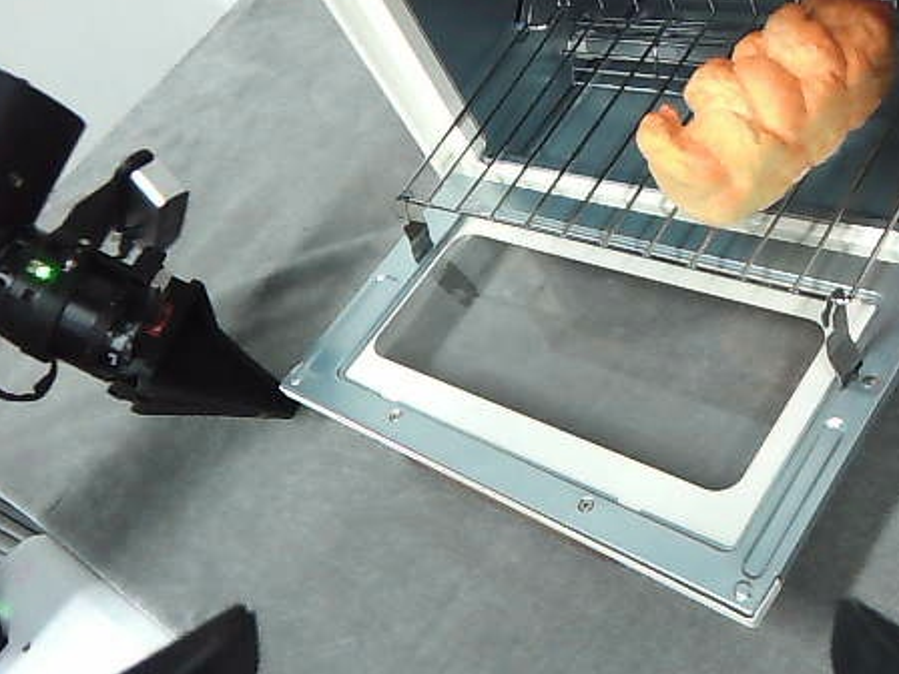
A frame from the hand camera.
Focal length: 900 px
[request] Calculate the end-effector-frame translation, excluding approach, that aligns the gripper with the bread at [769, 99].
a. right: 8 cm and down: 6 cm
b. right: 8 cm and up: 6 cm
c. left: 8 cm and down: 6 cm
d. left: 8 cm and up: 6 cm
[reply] b
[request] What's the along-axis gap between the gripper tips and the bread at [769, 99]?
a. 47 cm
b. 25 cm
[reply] b
